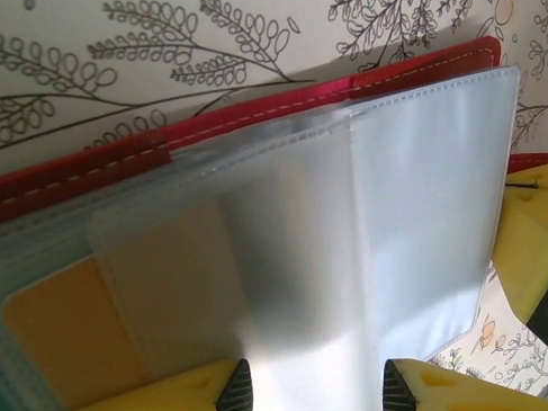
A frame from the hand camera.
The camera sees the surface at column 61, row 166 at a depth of 0.072 meters.
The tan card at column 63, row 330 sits 0.072 meters from the camera.
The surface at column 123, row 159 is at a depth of 0.077 meters.
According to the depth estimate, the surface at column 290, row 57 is 0.090 meters from the camera.
